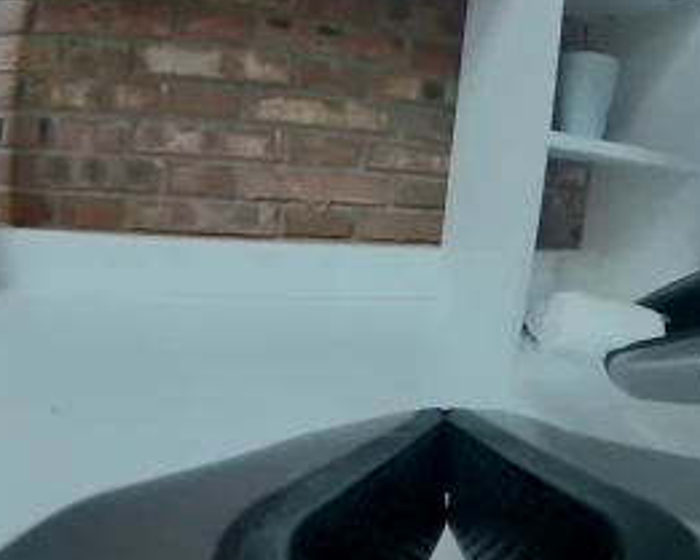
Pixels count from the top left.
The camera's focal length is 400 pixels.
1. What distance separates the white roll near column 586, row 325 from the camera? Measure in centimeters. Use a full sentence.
The distance from the camera to the white roll near column 586, row 325 is 19.1 centimeters.
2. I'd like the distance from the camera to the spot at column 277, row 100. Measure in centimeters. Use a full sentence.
In this image, the depth of the spot at column 277, row 100 is roughly 59.4 centimeters.
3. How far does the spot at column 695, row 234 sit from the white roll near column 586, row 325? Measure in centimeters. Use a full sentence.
The white roll near column 586, row 325 and the spot at column 695, row 234 sit about 40.1 centimeters from each other.
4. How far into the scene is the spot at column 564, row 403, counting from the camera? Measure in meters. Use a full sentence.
Along the camera's viewing axis, the spot at column 564, row 403 is 0.346 meters out.
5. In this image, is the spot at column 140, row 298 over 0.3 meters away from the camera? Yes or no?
yes
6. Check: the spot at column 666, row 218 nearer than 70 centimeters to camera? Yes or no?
yes
